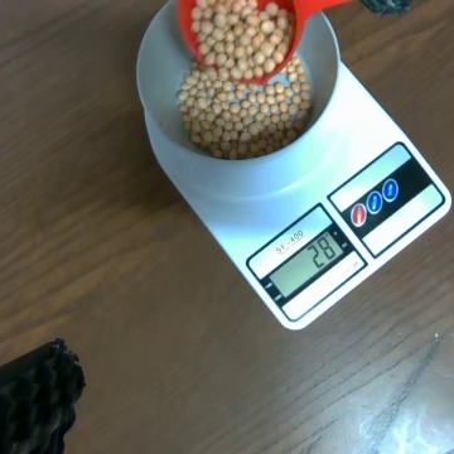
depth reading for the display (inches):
11.2
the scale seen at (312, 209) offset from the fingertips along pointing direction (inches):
7.6
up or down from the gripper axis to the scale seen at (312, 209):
down
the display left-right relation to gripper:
right
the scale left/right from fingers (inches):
right 1.0
